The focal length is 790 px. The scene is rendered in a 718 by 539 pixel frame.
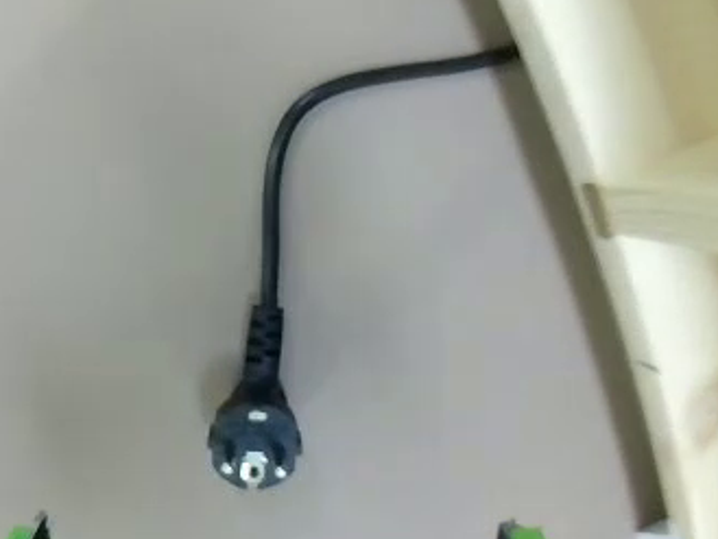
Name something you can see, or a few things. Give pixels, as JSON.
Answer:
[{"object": "cable", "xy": [273, 219]}]

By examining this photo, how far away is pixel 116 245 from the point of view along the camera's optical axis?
30.3 cm

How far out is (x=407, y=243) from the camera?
32.6 centimetres

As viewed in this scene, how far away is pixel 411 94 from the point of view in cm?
31.9

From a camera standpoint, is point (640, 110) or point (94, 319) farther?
point (94, 319)

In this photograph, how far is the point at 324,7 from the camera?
30.9 cm

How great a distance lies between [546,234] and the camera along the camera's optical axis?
33.7 centimetres

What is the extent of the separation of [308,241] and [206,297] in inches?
1.86

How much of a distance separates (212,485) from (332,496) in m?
0.05

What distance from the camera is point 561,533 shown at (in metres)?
0.36

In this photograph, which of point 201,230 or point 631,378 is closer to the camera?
point 201,230

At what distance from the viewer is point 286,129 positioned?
0.31 metres

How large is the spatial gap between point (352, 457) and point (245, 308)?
79 millimetres

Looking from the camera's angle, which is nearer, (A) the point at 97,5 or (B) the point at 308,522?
(A) the point at 97,5

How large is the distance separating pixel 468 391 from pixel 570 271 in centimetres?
6.9

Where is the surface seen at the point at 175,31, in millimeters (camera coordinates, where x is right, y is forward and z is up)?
(-71, 299, 96)

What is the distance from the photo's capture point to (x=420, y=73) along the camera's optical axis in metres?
0.32

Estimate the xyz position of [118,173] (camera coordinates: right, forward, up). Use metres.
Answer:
(-0.094, 0.301, 0.039)
